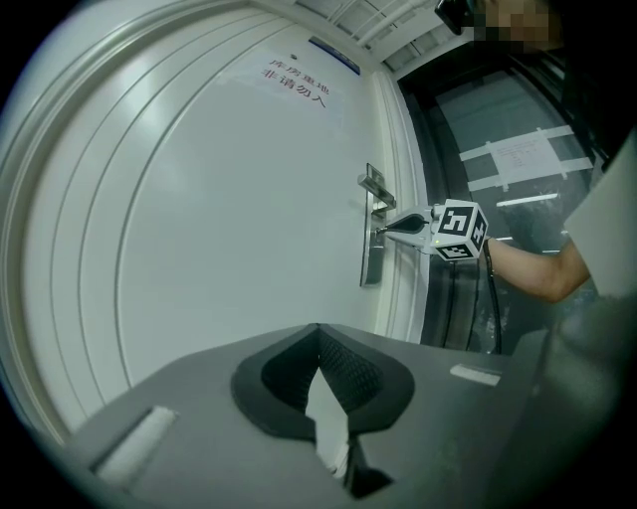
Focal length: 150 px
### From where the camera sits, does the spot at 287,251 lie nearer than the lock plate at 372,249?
Yes.

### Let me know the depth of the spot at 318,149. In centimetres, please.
28.9

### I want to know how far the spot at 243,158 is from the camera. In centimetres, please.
21.0

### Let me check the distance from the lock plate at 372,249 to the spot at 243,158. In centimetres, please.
32.6

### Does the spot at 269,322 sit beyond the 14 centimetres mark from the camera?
Yes.

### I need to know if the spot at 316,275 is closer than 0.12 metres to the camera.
No.

